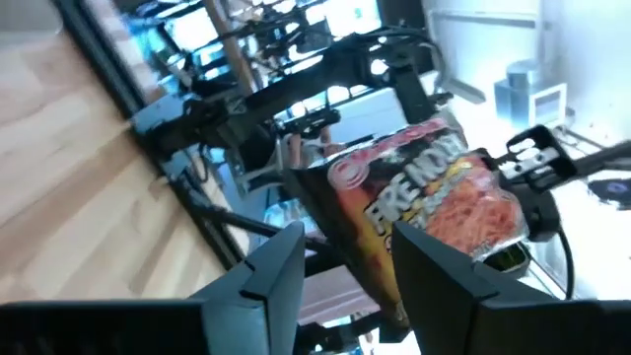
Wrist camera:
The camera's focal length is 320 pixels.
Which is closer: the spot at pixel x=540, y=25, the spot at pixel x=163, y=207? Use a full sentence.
Between the spot at pixel x=540, y=25 and the spot at pixel x=163, y=207, the lens is nearest to the spot at pixel x=163, y=207.
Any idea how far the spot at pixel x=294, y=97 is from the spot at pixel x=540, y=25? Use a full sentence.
A straight line from the spot at pixel x=294, y=97 to the spot at pixel x=540, y=25 would be 1888 mm long.
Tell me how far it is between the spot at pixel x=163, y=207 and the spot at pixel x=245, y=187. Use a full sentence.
Measured point to point, the spot at pixel x=163, y=207 and the spot at pixel x=245, y=187 are 1135 mm apart.
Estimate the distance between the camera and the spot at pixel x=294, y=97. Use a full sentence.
The depth at the spot at pixel x=294, y=97 is 537 mm.
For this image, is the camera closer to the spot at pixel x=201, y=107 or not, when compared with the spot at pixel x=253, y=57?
yes
